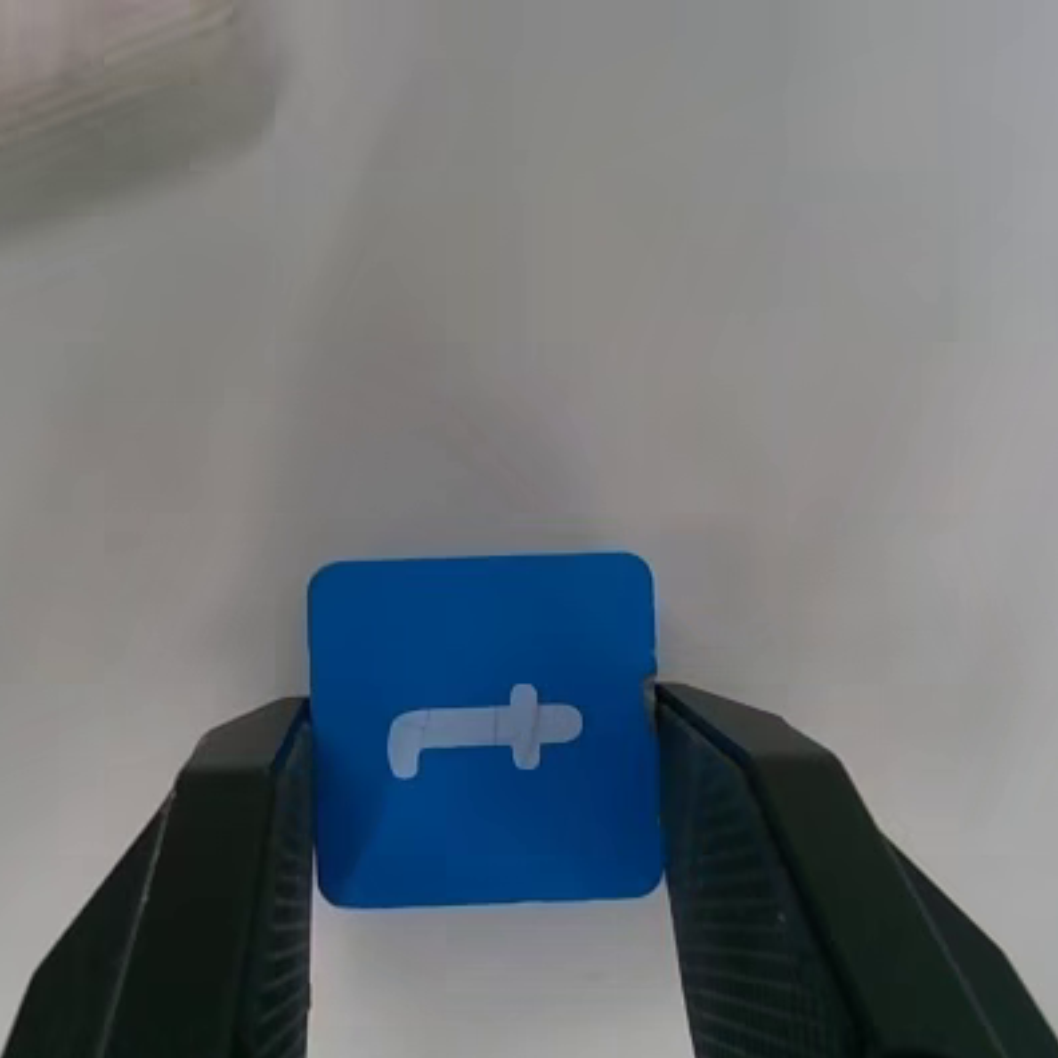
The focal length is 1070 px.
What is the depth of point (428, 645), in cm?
9.7
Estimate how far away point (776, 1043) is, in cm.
6.7
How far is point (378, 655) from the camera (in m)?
0.097
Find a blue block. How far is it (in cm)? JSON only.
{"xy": [479, 682], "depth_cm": 9.7}
